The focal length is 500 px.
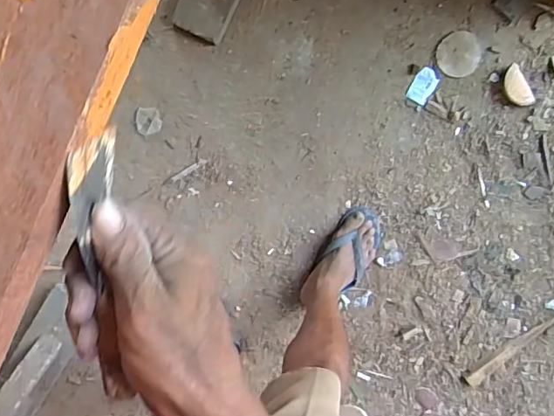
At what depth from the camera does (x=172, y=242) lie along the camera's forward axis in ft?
0.935

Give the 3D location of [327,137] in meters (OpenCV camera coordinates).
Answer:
(0.113, -0.156, 1.118)

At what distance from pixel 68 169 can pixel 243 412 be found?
0.157 meters

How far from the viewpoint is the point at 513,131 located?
109.7 cm

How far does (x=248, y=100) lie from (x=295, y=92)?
4.16 inches

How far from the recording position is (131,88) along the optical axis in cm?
111.1

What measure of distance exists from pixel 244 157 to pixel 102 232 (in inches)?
34.51

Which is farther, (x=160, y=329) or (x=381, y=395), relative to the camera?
(x=381, y=395)

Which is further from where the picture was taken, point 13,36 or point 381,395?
point 381,395

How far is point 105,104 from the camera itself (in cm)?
24.2

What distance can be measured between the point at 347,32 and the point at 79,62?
37.20 inches

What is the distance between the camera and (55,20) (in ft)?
0.714

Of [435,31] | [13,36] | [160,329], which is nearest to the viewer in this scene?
[13,36]

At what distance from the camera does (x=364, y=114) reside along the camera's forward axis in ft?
3.647

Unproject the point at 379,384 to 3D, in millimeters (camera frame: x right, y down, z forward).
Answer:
(235, 405, 1164)

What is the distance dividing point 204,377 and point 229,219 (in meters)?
0.888

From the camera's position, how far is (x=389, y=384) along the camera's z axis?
1.164 metres

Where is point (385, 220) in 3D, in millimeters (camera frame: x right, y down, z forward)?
(245, 29, 1139)

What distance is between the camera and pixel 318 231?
3.797 feet

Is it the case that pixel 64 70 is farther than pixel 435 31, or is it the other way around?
pixel 435 31

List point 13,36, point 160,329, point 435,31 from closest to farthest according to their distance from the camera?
1. point 13,36
2. point 160,329
3. point 435,31

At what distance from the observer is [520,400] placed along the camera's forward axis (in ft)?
3.820

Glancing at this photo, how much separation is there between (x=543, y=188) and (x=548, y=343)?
13.88 inches
